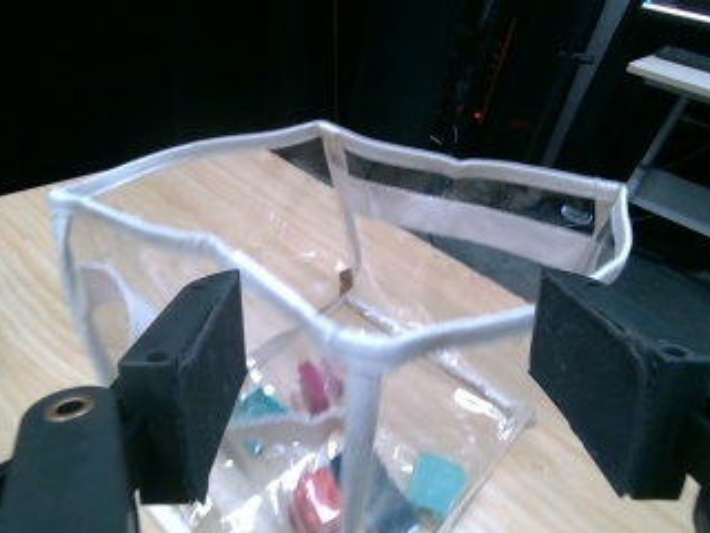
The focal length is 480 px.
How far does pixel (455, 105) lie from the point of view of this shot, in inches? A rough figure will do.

77 inches

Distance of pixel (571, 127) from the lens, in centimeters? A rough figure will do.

188 centimeters

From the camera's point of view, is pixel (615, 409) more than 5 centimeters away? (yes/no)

Yes

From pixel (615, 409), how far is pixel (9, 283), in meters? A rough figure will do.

0.48 meters

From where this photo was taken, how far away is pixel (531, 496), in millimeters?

339 millimeters

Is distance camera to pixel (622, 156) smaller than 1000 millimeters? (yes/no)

No

